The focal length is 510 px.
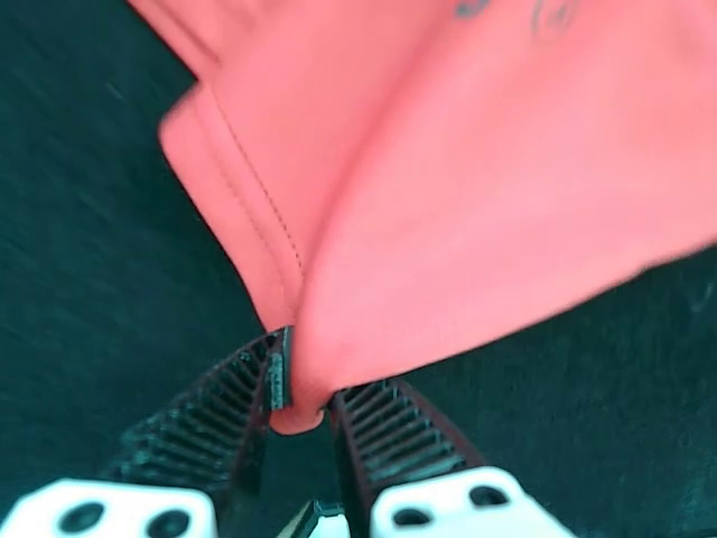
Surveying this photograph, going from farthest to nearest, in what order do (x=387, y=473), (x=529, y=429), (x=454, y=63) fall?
(x=529, y=429)
(x=454, y=63)
(x=387, y=473)

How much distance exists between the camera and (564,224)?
0.14m

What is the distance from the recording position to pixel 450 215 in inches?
5.28

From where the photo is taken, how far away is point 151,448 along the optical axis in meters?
0.08

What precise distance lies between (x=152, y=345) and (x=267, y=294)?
51mm

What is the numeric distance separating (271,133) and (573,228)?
0.09 metres

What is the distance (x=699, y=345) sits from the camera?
0.17 metres

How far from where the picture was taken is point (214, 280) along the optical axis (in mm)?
159

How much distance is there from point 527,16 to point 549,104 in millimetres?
22

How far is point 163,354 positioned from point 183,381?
0.01 meters

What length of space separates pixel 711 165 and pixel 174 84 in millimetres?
148

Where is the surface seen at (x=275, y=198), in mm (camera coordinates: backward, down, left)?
(-137, -17, 19)

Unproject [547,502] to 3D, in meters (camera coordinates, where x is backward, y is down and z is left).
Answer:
(-0.192, 0.090, -0.075)

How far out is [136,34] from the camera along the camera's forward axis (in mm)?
134

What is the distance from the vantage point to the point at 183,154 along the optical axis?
0.14m

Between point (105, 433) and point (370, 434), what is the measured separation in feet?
0.42

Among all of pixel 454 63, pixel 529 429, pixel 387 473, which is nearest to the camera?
pixel 387 473

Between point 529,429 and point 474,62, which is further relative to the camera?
point 529,429

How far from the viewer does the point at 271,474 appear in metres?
0.19

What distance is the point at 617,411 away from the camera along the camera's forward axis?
0.579ft

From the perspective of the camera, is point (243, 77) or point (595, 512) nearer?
point (243, 77)

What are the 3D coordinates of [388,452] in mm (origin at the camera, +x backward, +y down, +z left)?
(-89, 33, -7)

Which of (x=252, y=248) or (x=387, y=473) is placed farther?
(x=252, y=248)
